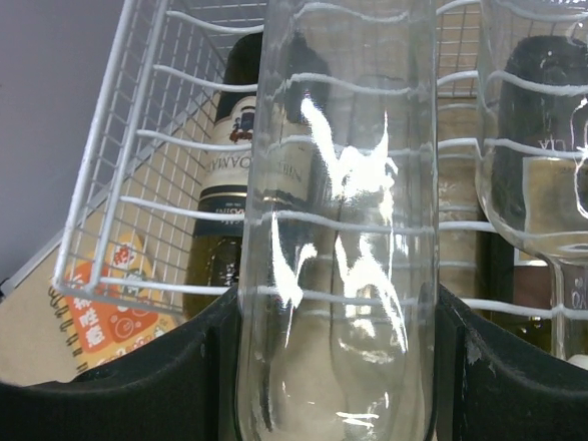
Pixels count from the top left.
TCP to the bottle at 217,236 along tool axis ... 0.087 m
fingertips → the wine rack at 123,144 ... 0.156 m
the bottle at 217,236 lateral position vs fingertips ... Left 0.073 m
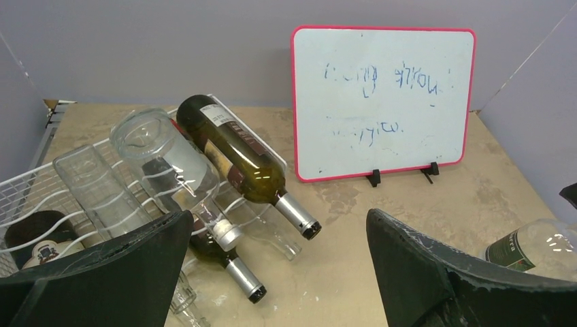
TCP to the wine bottle at 209,252 along tool axis ... 0.120 m
fingertips → the brown label at 251,141 ... 0.299 m
the wine bottle at 209,252 lateral position vs fingertips ... Left 0.119 m
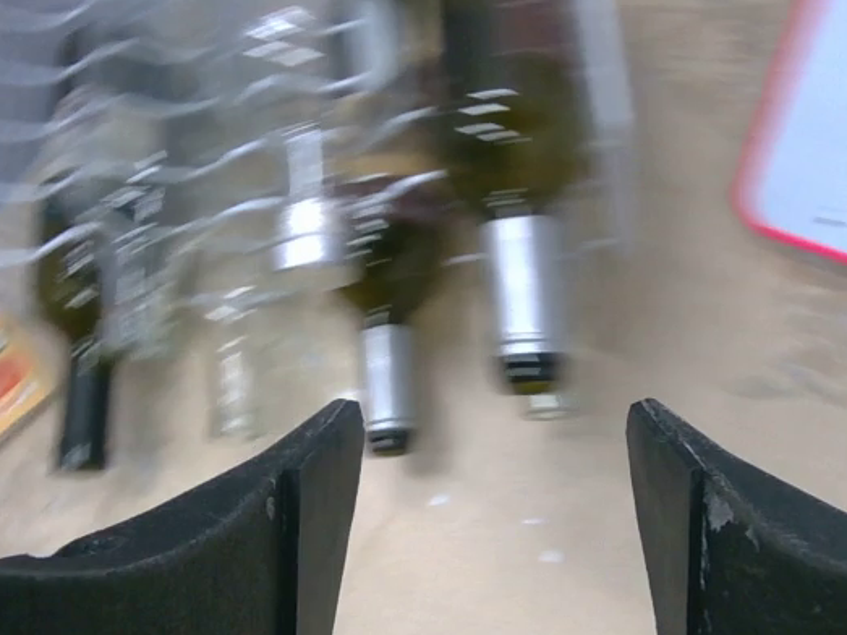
TCP to the wine bottle at 395,216 along tool axis ... 0.216 m
the wine bottle at 395,216 lateral position vs fingertips ... Left 0.057 m
